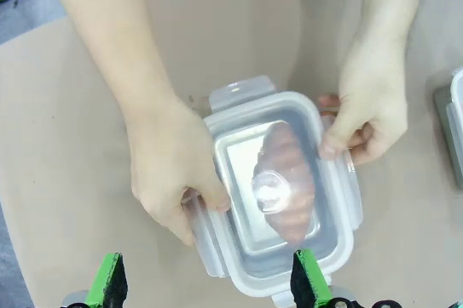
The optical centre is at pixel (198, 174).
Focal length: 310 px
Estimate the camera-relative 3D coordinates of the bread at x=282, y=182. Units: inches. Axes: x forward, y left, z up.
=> [13.1, -3.7, -0.4]
